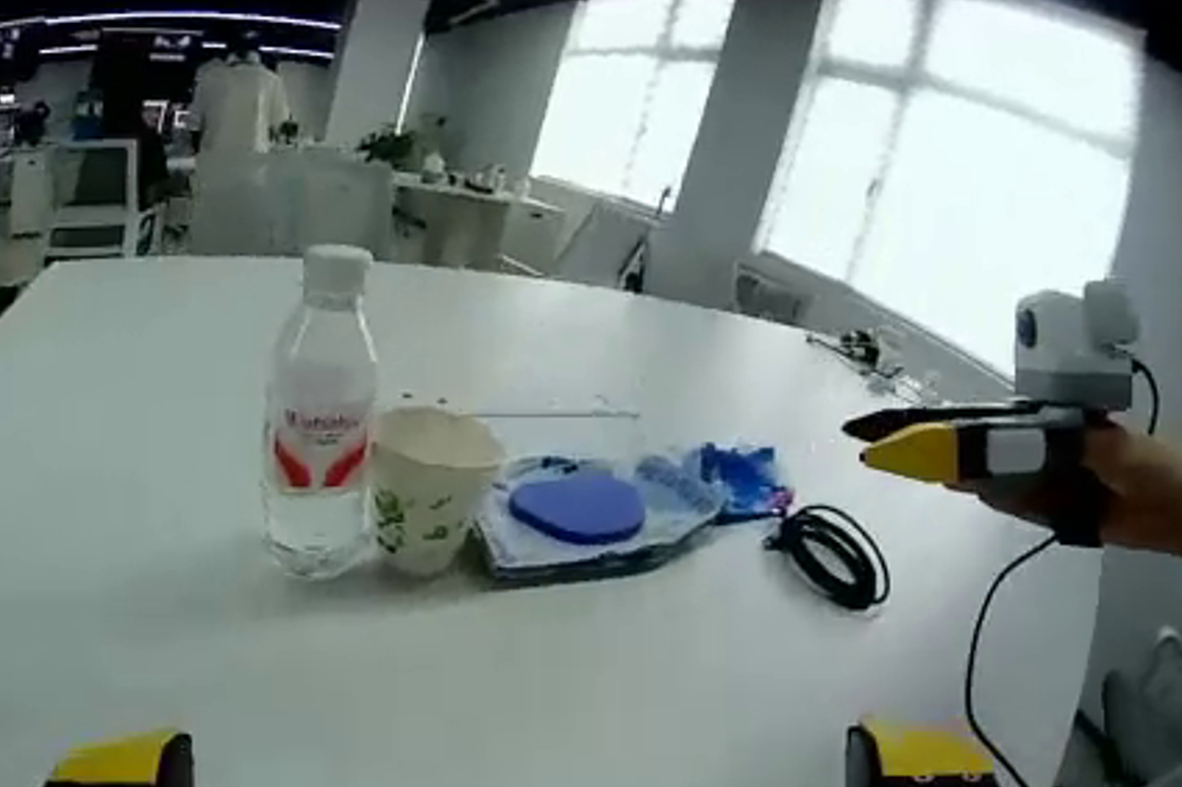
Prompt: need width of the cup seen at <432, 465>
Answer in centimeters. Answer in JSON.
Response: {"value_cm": 6}

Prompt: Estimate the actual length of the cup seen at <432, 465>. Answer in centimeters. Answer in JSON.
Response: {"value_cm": 9}

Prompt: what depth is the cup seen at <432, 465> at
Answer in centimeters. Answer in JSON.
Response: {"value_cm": 29}

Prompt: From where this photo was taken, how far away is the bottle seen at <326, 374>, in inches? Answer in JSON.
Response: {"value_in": 10}

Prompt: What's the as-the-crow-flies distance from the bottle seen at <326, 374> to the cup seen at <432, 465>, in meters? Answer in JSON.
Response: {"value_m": 0.07}

